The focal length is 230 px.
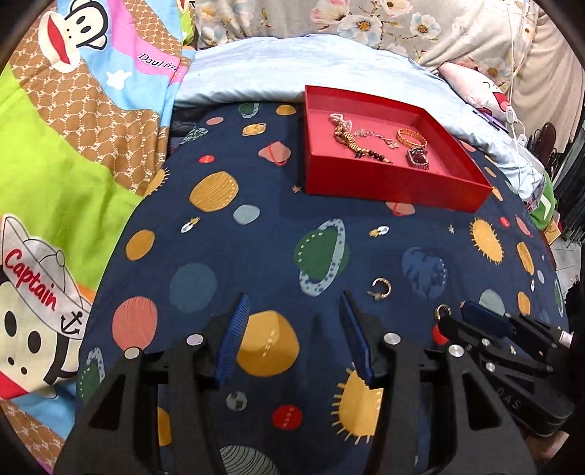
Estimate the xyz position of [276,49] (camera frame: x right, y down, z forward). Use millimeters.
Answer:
(-61, -722, 637)

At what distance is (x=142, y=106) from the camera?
0.897 feet

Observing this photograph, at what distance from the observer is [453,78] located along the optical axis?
2.162ft

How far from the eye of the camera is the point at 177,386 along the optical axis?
0.050 meters

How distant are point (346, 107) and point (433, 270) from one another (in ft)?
1.041

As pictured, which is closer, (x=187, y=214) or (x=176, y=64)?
(x=187, y=214)

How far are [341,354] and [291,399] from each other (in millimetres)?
47

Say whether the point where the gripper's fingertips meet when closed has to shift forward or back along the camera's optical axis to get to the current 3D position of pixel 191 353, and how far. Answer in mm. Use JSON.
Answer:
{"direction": "back", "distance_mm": 65}

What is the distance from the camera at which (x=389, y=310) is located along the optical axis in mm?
160

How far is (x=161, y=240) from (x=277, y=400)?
0.165m

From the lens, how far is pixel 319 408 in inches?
4.59

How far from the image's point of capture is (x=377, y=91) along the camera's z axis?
392 millimetres

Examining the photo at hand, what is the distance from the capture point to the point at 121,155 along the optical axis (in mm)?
242

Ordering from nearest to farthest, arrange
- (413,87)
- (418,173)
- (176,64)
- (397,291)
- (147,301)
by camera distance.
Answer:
(147,301), (397,291), (418,173), (176,64), (413,87)

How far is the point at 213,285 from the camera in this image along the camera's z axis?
16.4 cm

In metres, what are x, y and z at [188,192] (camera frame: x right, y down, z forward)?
(-0.112, -0.049, 0.221)

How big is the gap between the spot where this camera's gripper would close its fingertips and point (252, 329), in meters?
0.044

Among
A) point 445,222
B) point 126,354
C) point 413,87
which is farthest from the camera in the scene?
point 413,87

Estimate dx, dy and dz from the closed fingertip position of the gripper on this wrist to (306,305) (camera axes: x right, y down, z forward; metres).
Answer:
(0.010, 0.015, 0.030)

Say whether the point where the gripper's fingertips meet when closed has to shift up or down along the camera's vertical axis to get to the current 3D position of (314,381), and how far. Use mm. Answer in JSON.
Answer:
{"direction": "down", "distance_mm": 62}

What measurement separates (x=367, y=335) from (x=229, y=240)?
14.2cm

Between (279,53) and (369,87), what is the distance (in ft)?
1.337

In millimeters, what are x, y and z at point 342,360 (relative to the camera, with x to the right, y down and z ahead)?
(34, 86, 137)

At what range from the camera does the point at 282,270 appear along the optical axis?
176 mm

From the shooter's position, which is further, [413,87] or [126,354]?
[413,87]

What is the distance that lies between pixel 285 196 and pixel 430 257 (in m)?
0.158

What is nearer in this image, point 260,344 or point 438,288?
point 260,344
